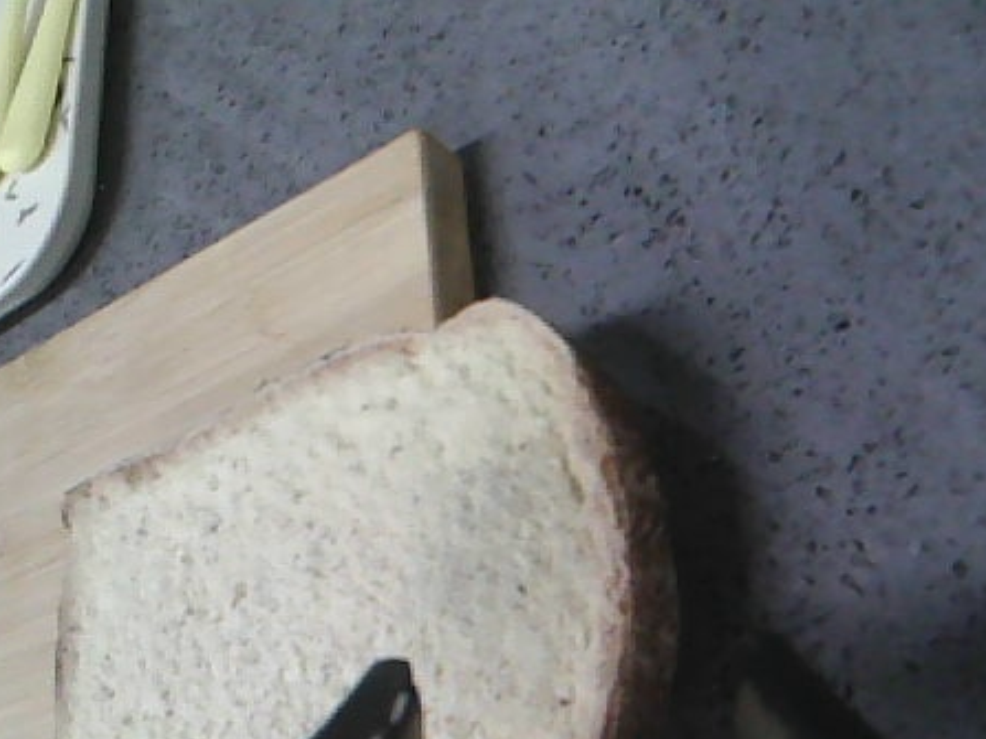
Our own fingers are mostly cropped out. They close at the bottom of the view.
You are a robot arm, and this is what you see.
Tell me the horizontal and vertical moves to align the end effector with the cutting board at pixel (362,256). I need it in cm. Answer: 5.0 centimeters to the left, 2.1 centimeters up
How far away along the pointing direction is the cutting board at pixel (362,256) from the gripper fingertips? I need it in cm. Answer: approx. 15.0 centimeters
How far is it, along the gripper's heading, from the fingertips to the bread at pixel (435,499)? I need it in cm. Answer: approx. 7.6 centimeters
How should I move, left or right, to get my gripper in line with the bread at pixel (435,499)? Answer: left
